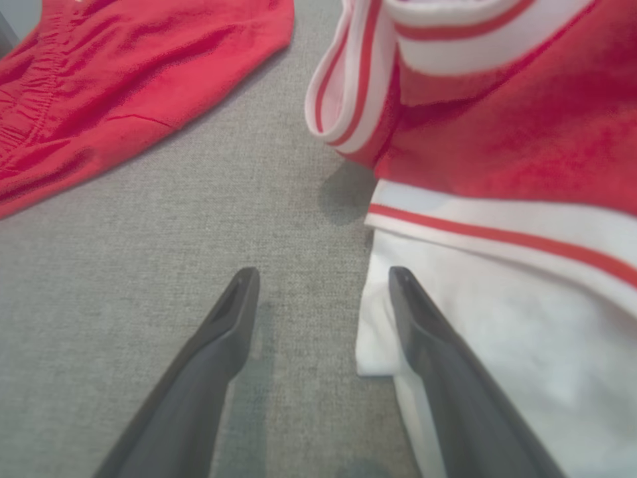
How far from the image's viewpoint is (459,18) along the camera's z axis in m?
0.07

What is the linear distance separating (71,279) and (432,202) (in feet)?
0.47

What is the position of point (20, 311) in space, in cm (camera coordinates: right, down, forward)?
(-11.9, 2.9, 12.8)

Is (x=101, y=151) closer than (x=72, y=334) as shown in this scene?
No

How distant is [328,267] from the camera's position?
125mm

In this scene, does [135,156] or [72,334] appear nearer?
[72,334]

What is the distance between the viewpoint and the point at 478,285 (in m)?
0.09

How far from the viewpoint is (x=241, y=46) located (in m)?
0.20

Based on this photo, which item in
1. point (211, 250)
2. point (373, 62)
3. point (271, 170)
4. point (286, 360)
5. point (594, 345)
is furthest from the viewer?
point (271, 170)

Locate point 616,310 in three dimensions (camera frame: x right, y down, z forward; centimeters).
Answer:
(6.1, 1.5, 6.2)

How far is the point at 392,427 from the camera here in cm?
9.7

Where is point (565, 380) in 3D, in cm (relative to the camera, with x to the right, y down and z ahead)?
(5.3, 3.0, 6.5)

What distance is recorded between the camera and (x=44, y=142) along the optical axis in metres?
0.17

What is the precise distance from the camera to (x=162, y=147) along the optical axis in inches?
6.70

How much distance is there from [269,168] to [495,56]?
0.10 m

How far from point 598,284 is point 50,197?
21.6 centimetres

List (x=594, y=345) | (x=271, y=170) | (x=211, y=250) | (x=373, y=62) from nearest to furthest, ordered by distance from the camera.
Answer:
(x=594, y=345)
(x=373, y=62)
(x=211, y=250)
(x=271, y=170)

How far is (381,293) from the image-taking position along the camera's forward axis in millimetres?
109

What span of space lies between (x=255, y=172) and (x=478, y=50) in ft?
0.34

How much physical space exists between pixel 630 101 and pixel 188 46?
196 mm

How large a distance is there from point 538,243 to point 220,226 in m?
0.11

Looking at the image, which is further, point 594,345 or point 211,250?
point 211,250

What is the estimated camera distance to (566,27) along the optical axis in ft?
0.22
